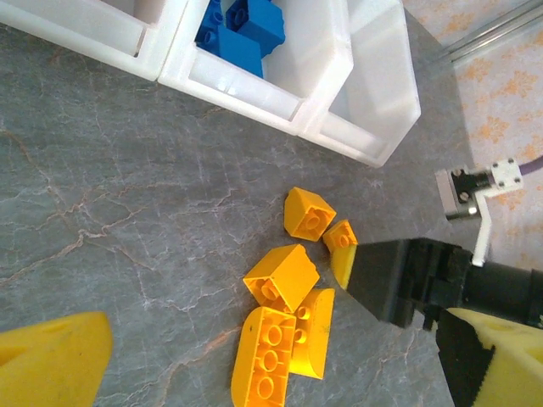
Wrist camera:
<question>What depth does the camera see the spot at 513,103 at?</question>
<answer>Looks like 0.653 meters.</answer>
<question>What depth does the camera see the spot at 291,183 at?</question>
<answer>Looks like 0.299 meters.</answer>
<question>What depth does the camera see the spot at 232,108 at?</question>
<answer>Looks like 0.235 meters.</answer>
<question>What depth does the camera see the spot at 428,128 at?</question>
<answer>Looks like 0.537 meters.</answer>
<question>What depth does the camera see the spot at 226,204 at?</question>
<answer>Looks like 0.249 meters.</answer>
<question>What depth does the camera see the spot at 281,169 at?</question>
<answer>Looks like 0.294 meters.</answer>
